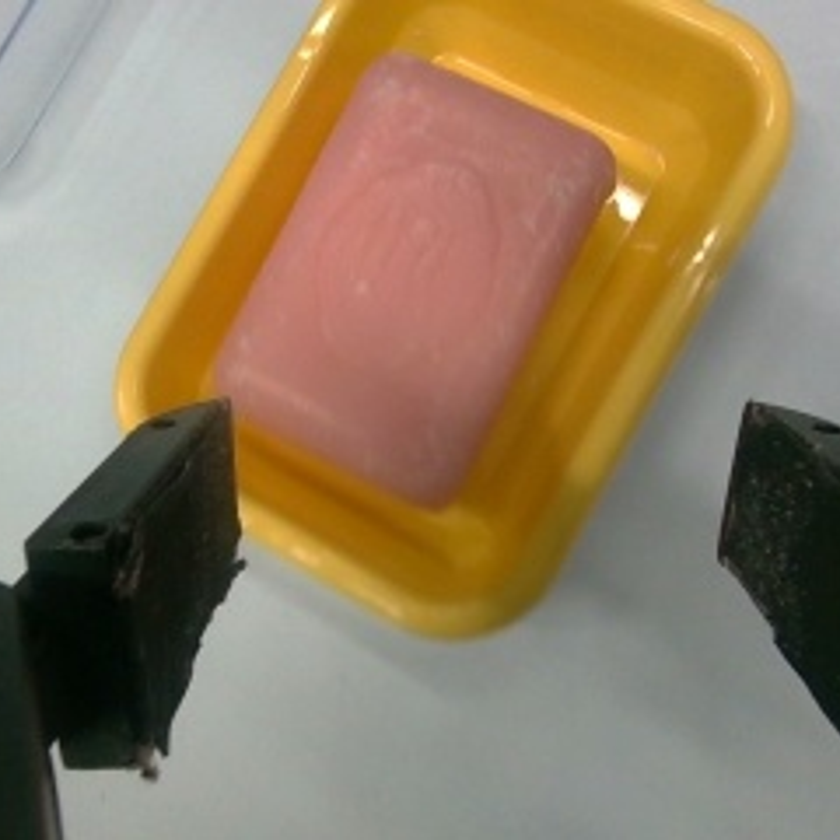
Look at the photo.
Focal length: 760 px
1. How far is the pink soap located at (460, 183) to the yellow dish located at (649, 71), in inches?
2.0 inches
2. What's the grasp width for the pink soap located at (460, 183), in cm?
5.0 centimetres
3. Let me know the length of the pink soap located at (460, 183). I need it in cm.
7.4 centimetres
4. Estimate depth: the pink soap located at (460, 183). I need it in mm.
137 millimetres
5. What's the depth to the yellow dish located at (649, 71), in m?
0.152 metres
